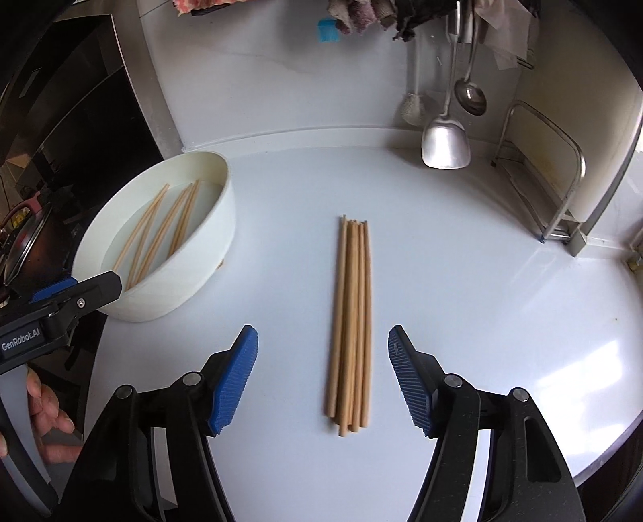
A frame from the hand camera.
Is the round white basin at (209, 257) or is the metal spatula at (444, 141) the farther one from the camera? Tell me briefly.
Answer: The metal spatula, I'd say.
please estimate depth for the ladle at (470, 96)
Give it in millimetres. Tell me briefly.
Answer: Estimated at 268 millimetres.
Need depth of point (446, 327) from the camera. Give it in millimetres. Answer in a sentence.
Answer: Point (446, 327) sits about 228 millimetres away.
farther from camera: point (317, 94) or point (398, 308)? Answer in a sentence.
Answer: Point (317, 94) sits farther back.
